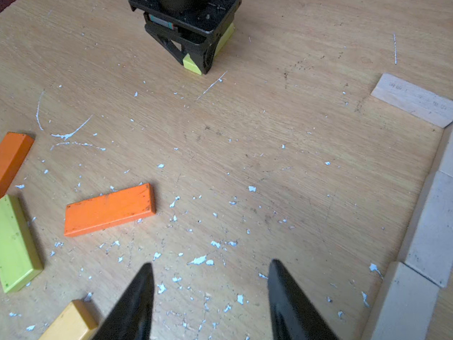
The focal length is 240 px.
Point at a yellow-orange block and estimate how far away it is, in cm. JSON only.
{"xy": [68, 334], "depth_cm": 19.6}
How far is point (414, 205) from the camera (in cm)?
22.4
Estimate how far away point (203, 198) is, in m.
0.248
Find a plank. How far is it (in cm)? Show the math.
Pixel: (419, 101)
Endpoints: (409, 112), (420, 87)
Size in the image = sqrt((420 - 409)^2 + (112 - 87)^2) = 27 px
Physical size: about 2.8 cm
Distance = focal length * physical size / size in the image = 240 * 2.8 / 27 = 24.9 cm
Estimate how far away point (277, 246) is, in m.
0.221
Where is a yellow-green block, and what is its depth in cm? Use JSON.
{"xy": [18, 263], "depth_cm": 22.7}
